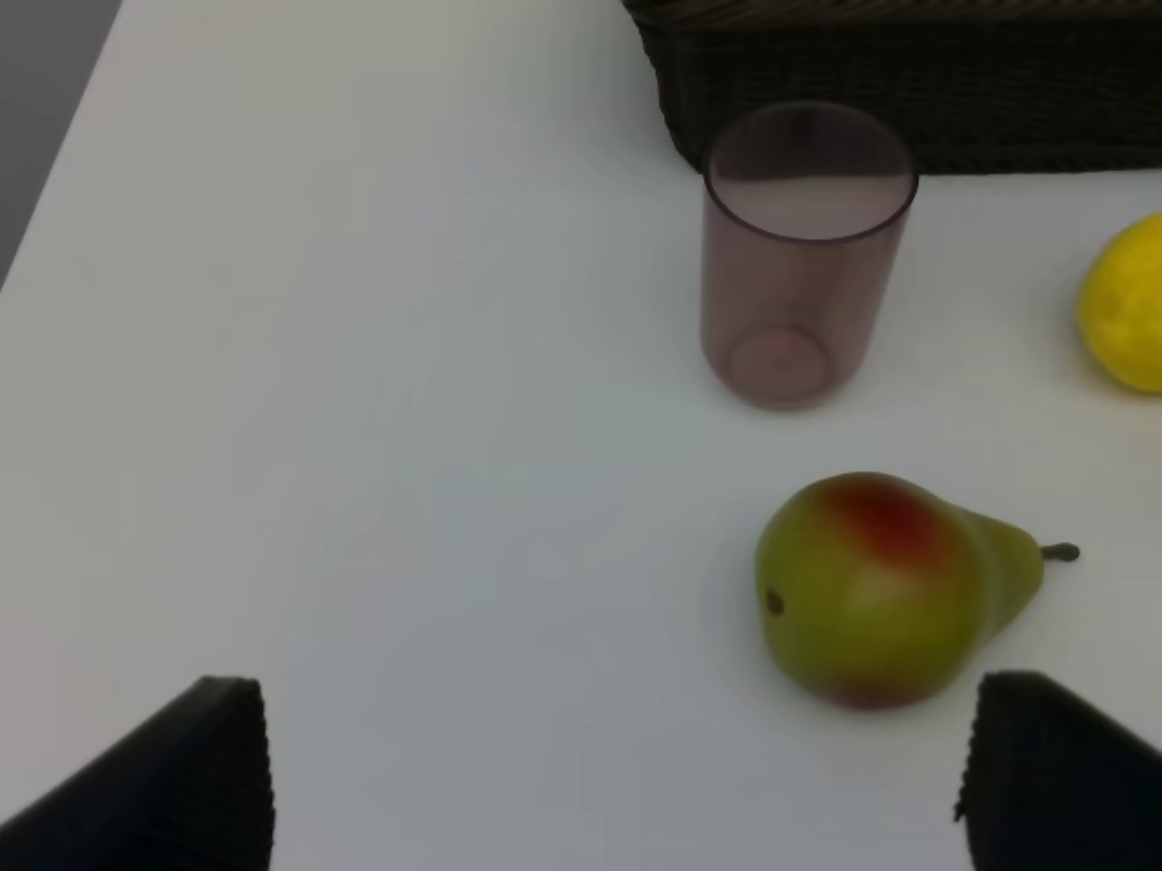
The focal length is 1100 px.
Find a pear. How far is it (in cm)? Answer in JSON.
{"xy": [885, 592], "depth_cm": 27.5}
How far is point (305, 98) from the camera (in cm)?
46.4
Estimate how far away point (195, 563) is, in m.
0.346
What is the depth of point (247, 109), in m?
0.461
